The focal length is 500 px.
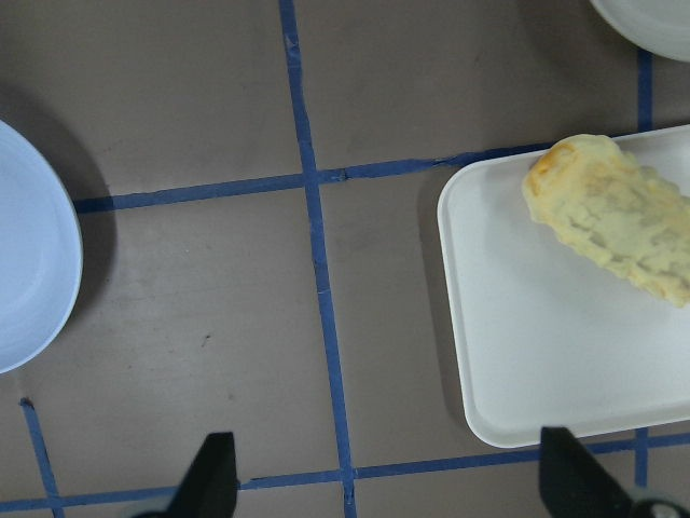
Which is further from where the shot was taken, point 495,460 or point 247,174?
point 495,460

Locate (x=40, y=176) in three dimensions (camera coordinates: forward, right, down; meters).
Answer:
(0.351, -0.220, -0.056)

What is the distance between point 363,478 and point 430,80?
31.3 centimetres

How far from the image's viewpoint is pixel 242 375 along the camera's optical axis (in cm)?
39.0

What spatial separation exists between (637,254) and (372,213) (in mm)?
178

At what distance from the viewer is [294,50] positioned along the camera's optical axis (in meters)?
0.34

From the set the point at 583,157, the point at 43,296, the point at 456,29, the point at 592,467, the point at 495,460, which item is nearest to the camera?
the point at 592,467

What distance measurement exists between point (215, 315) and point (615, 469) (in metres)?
0.34

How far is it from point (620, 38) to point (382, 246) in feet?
0.71

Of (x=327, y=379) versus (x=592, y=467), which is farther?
(x=327, y=379)

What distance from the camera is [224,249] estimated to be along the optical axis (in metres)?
0.37

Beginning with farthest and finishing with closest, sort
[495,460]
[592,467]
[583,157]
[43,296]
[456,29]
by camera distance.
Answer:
[495,460] → [43,296] → [456,29] → [583,157] → [592,467]

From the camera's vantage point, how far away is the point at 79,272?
0.35 m

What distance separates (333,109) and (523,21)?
0.14 m

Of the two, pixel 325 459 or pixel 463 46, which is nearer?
pixel 463 46

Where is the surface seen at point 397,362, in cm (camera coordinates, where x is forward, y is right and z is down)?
(38.7, 3.5, 8.3)

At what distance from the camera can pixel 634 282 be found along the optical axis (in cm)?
34.1

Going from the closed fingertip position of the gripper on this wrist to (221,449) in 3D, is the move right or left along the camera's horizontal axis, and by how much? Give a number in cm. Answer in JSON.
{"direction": "left", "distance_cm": 4.5}

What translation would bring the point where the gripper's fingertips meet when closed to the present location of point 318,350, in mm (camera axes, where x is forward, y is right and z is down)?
(226, -36, 13)

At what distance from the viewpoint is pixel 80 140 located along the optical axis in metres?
0.36

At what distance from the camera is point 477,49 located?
1.116 ft

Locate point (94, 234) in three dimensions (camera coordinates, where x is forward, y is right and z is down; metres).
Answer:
(0.370, -0.191, -0.016)

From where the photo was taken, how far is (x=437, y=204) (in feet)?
1.19

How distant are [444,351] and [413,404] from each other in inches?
1.97

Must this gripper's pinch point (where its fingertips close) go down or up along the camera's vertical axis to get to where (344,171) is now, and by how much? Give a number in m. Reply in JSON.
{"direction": "up", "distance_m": 0.121}

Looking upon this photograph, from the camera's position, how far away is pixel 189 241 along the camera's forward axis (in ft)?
1.21

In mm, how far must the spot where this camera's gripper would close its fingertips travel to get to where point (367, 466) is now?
270
